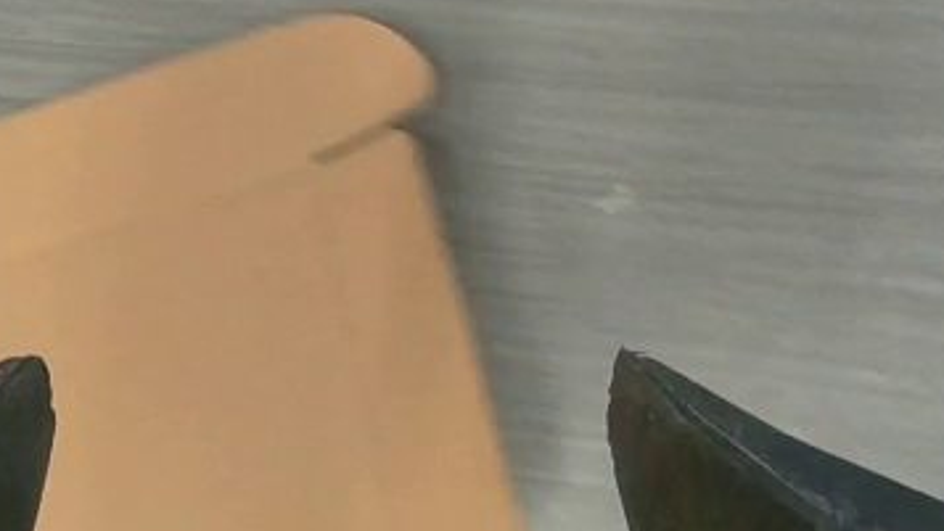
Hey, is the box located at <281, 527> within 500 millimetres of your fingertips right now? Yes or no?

yes

